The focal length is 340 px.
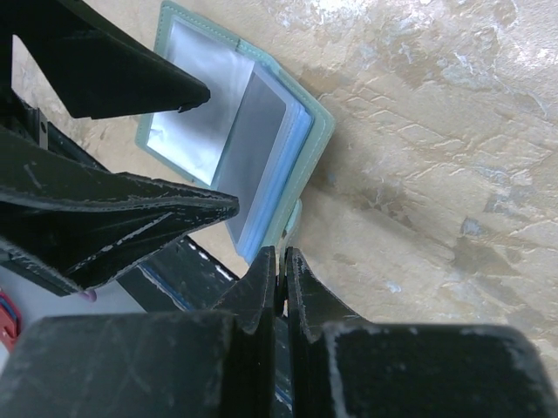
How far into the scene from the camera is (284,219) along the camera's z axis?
0.170 metres

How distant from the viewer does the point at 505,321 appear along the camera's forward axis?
0.163 m

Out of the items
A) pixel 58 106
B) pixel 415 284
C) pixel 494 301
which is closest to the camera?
pixel 494 301

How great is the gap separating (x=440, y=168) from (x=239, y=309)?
0.407ft

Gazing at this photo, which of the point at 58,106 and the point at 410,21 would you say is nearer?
the point at 410,21

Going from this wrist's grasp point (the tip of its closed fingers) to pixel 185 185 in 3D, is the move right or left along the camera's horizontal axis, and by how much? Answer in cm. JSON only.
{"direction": "left", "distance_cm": 4.1}

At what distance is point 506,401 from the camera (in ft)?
0.096

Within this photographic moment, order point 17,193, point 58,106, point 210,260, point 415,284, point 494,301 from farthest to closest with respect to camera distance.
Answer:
1. point 58,106
2. point 210,260
3. point 415,284
4. point 494,301
5. point 17,193

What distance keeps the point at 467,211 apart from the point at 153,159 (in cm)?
23.5

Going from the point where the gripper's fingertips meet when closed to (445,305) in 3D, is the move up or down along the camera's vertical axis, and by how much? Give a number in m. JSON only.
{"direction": "down", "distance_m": 0.030}

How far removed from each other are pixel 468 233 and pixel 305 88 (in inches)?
4.45

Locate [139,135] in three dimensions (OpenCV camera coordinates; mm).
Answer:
(-109, -59, 255)

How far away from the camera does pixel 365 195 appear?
186 mm

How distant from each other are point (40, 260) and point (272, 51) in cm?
15.5

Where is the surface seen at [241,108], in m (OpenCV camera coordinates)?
(-0.026, -0.061, 0.199)

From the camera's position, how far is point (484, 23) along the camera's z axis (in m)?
0.138

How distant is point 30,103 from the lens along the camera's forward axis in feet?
1.254

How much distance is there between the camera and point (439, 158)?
0.160 meters

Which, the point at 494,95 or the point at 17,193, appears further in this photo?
the point at 494,95

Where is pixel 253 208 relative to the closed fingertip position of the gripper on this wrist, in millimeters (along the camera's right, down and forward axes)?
(-15, -21, 27)

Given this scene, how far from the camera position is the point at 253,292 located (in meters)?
0.094

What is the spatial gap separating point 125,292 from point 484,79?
1.176 ft

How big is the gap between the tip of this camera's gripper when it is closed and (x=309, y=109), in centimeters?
6.6

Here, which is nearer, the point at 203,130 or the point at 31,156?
the point at 31,156

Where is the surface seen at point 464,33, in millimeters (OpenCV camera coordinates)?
(75, -76, 142)

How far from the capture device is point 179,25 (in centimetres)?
20.4
